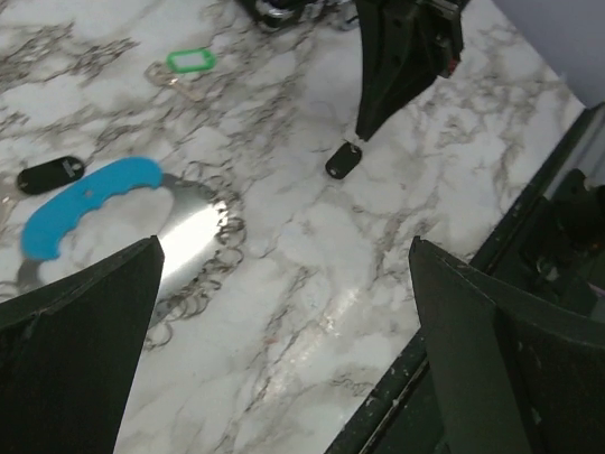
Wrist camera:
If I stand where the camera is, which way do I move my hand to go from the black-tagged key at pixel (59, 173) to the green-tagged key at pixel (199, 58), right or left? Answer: Right
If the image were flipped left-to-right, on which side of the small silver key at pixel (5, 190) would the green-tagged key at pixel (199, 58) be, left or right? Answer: Left
